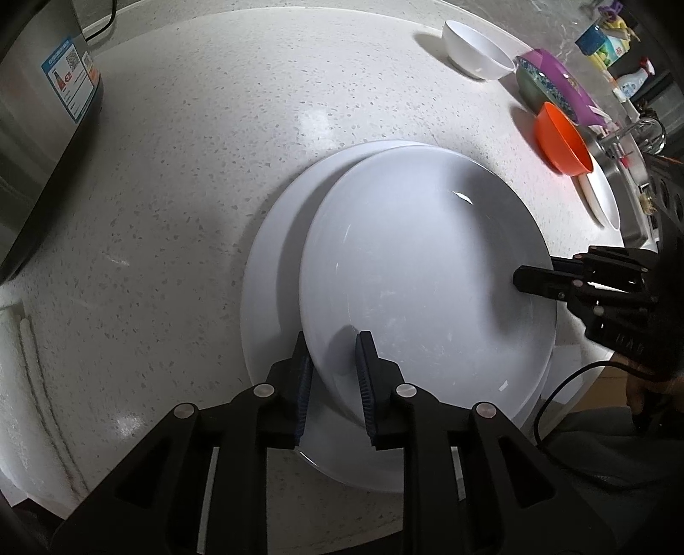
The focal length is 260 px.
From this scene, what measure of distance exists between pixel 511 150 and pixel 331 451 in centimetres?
31.0

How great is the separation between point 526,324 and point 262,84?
0.845 feet

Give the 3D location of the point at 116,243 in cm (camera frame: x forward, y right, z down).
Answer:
(11.7, -13.2, -2.1)

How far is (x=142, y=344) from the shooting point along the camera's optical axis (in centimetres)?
11.2

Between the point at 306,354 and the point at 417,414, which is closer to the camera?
the point at 417,414

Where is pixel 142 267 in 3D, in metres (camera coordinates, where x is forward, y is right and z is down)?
(0.120, -0.109, -0.006)

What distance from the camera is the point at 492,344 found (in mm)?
130

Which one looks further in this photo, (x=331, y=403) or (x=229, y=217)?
(x=229, y=217)

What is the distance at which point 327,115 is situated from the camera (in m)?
0.163

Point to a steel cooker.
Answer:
(39, 128)

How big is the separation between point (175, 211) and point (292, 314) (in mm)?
97

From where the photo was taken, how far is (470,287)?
13.3 cm

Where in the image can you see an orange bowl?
(562,139)

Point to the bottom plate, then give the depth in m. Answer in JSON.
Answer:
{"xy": [274, 265], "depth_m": 0.105}

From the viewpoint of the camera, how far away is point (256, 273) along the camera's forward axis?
0.337 feet

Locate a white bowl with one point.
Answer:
(477, 49)

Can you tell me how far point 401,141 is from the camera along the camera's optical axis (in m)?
0.134

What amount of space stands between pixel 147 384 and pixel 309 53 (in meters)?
0.282

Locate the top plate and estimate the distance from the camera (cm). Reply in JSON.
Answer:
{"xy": [428, 273], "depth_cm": 12.7}

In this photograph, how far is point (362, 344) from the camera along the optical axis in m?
0.097

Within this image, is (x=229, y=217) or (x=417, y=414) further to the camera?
(x=229, y=217)

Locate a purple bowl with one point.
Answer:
(568,80)

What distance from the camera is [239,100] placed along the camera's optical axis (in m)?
0.152
